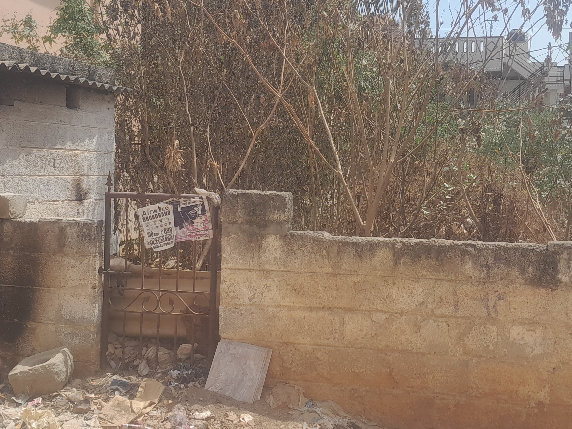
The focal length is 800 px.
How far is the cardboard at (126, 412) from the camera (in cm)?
450.2
